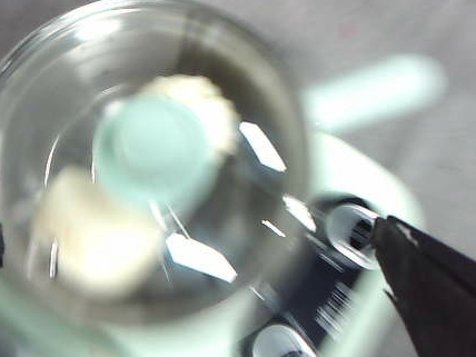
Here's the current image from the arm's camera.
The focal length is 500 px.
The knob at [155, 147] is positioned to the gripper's left.
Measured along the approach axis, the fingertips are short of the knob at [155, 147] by 2.5 in.
